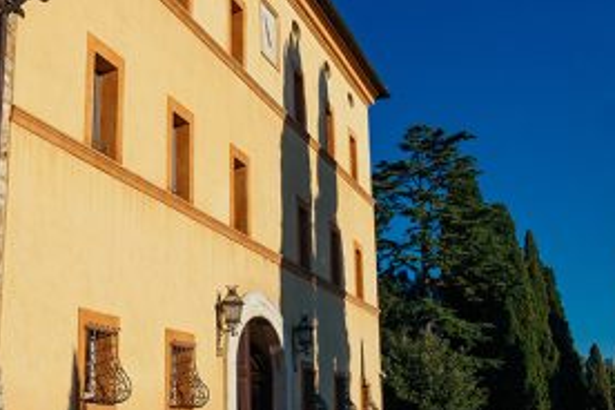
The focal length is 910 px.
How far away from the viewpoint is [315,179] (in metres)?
23.0

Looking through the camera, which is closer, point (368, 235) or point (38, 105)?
point (38, 105)

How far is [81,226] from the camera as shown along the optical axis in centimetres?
1165

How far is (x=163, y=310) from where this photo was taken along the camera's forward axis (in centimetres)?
1385

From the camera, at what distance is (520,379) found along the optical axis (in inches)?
1285

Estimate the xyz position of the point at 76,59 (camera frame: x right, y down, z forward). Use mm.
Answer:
(-3123, -1986, 12022)

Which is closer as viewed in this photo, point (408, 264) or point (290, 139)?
point (290, 139)

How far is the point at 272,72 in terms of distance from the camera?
20464 mm

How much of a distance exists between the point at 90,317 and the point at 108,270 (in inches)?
32.6

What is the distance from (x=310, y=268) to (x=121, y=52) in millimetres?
9704

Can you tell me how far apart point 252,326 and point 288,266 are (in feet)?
7.06

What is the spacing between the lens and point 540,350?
3405 centimetres

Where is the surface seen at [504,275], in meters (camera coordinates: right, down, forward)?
(6.81, 2.44, 34.26)

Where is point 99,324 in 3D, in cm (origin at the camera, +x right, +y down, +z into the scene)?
(-273, 157, 1178)

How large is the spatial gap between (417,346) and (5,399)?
73.6 ft

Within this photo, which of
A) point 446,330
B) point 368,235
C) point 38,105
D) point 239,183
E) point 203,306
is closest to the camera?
point 38,105

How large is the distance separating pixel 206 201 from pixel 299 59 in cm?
760

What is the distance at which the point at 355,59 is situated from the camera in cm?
2695

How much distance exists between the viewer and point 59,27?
11.6 metres

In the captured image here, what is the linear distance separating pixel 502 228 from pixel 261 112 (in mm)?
18096

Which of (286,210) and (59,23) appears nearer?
(59,23)

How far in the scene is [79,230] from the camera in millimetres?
11592

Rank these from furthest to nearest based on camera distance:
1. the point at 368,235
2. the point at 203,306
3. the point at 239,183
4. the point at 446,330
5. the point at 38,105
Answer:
the point at 446,330
the point at 368,235
the point at 239,183
the point at 203,306
the point at 38,105
